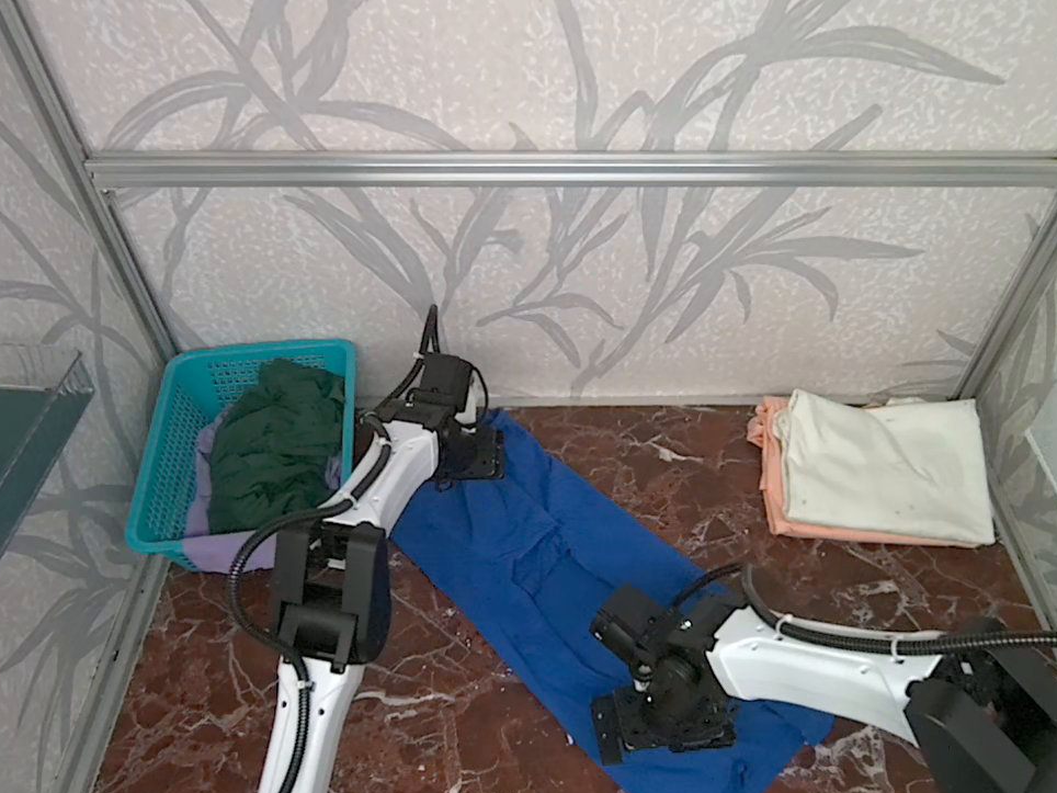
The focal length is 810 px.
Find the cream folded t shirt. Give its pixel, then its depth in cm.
(907, 471), 109.9 cm
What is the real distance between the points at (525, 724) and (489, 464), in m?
0.327
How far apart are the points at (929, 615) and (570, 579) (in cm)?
45.1
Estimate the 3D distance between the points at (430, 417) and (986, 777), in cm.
60.8
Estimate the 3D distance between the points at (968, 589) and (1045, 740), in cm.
55.1
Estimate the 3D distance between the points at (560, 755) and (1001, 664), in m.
0.512
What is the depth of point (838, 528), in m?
1.054
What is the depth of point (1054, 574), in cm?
108.8
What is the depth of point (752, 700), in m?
0.640
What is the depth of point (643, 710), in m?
0.805
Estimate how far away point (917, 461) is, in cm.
111.3
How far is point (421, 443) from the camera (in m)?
0.844
